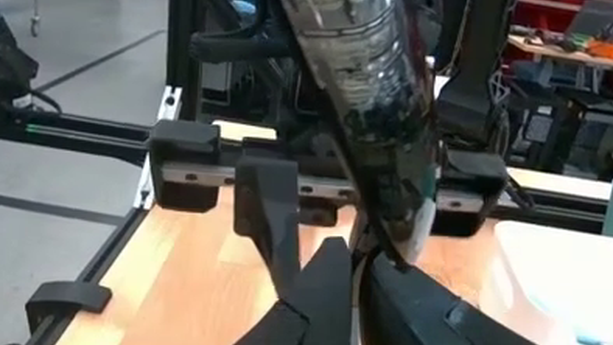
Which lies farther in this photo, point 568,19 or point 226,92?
point 568,19

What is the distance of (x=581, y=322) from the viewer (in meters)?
0.470

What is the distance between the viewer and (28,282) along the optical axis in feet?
5.215

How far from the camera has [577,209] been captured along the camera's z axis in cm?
68.2

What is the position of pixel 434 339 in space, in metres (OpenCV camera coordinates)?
(0.016, 0.021, 0.063)

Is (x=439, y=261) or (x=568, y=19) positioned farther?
(x=568, y=19)

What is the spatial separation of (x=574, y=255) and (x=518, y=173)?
343mm

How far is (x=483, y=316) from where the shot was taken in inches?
2.73

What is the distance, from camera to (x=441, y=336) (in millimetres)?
63

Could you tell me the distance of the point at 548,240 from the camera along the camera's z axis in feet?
1.492

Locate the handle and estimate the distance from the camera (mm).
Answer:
(400, 244), 89 mm

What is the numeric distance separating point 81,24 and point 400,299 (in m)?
4.760

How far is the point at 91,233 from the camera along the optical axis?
6.136 feet

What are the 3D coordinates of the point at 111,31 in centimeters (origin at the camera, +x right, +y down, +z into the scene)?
(-163.7, -118.1, 416.3)

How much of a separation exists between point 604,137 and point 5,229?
303.8 centimetres

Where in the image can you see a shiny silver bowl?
(344, 28)

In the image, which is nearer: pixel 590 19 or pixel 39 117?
pixel 39 117

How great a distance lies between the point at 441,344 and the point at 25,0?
510.1 cm

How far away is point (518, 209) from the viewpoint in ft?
2.107
